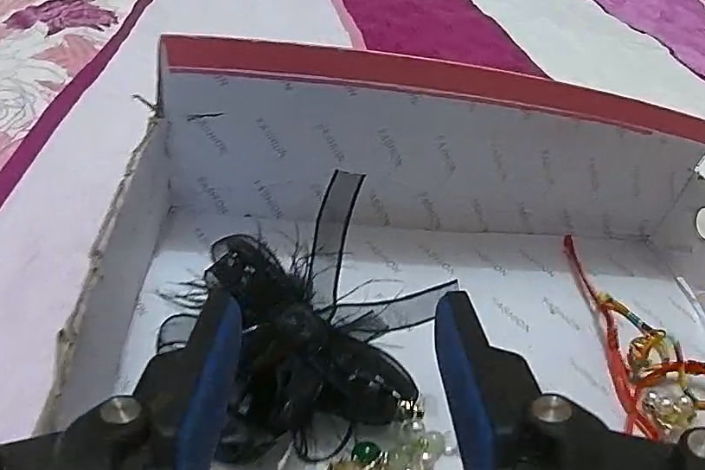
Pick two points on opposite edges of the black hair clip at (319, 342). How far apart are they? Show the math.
True size ≈ 6.9 cm
Edge pixels: (257, 237), (368, 424)
Apparent size = sqrt((368 - 257)^2 + (424 - 237)^2) = 217 px
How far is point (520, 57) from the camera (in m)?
0.48
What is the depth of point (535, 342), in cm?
20.0
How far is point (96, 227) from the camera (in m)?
0.22
